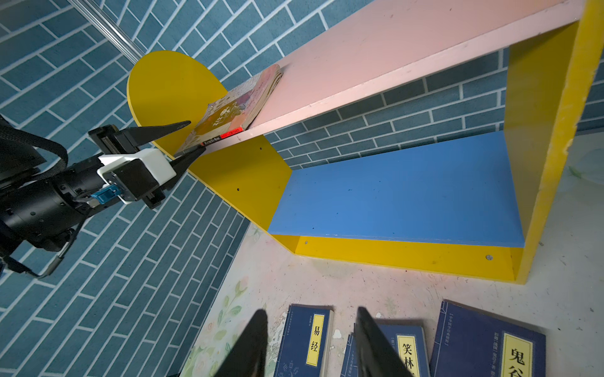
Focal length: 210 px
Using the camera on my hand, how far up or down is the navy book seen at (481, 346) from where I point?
down by 25.9cm
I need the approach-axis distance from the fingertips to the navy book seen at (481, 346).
13.9cm
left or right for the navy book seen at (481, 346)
right
